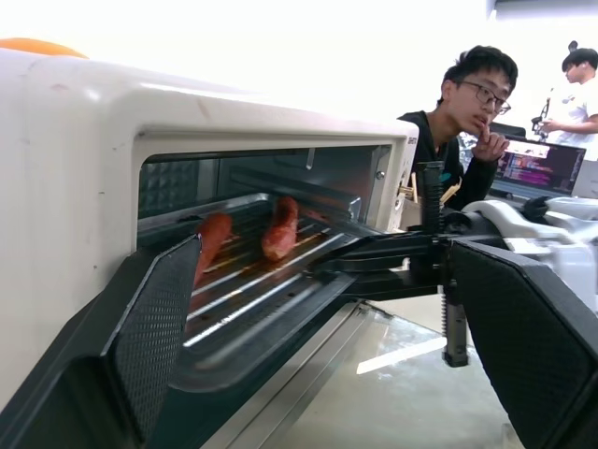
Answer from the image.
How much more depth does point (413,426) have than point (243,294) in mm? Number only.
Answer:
65
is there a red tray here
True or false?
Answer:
false
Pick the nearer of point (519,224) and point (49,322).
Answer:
point (49,322)
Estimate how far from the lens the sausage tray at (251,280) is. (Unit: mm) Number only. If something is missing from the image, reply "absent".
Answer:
220
